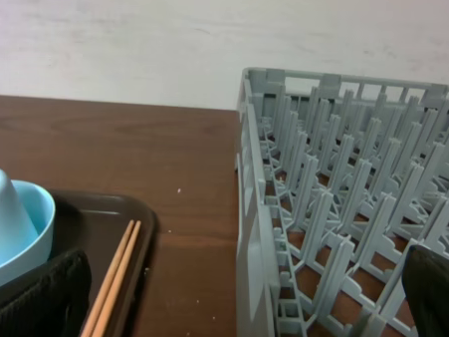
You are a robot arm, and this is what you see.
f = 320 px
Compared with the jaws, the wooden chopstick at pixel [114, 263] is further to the left in the image.
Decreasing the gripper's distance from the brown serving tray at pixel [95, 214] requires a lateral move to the left.
